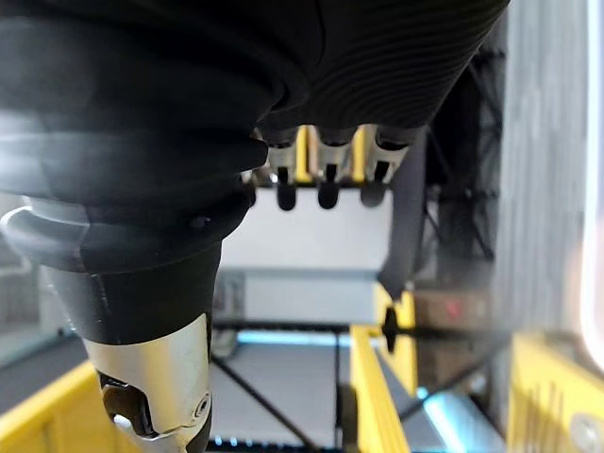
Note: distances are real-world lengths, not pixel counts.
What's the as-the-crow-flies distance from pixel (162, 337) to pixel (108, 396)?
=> Best guess: 27 mm.
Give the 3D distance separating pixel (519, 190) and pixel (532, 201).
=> It comes to 85 mm.
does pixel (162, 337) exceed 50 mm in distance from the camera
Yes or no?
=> yes
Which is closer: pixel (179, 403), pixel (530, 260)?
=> Closer: pixel (179, 403)
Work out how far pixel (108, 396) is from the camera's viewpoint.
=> I'd say 80 mm.
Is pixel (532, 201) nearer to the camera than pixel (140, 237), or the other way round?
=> Pretty sure it's pixel (140, 237).
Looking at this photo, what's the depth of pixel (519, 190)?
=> It's about 1079 mm away.
